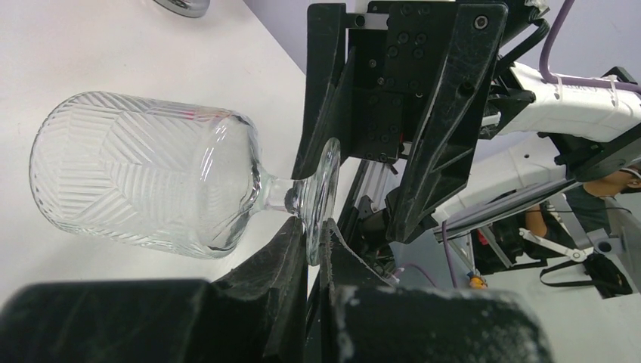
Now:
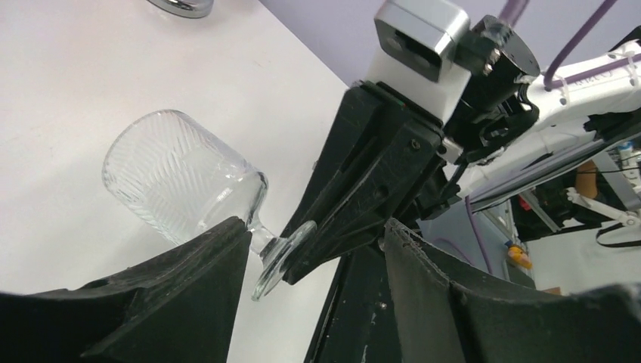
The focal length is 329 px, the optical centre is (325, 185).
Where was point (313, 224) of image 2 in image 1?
moved
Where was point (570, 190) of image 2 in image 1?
[521, 230]
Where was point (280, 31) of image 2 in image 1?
[271, 44]
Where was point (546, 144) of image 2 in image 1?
[519, 174]
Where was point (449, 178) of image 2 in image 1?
hidden
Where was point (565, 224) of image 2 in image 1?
[517, 261]
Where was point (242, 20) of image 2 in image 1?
[235, 27]
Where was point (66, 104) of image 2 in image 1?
[42, 80]
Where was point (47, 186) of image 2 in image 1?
[9, 165]
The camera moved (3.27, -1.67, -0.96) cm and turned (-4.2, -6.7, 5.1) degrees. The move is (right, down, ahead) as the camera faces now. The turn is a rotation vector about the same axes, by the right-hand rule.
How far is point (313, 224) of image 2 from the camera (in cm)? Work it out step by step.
Same point in image 1: it moved, so can't triangulate
Depth by eye ≈ 20.7 cm
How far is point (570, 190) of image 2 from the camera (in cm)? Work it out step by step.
Same point in image 1: (521, 230)
Lens distortion: small
With the camera's turn undone = (521, 230) rotated by (4.2, 6.7, -5.1) degrees = (578, 188)
Shift in x = 578 - 570 = 8 px, too small to triangulate
Depth by eye ≈ 130.7 cm
